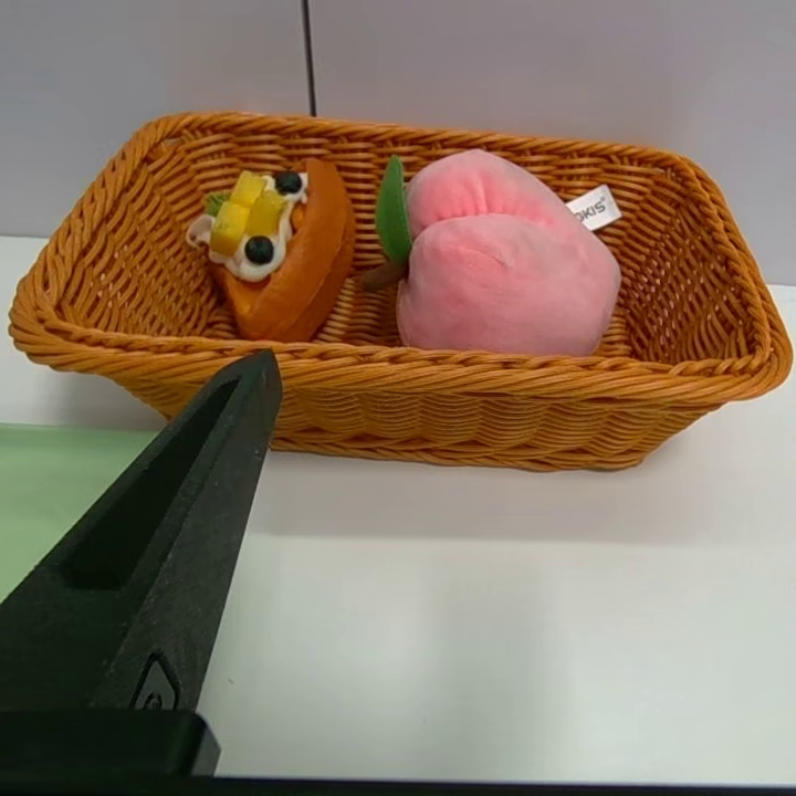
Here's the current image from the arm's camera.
Prompt: Camera distance of the basket?
Response: ~31.2cm

Prompt: Give me a length estimate for the basket.
Response: ~29.1cm

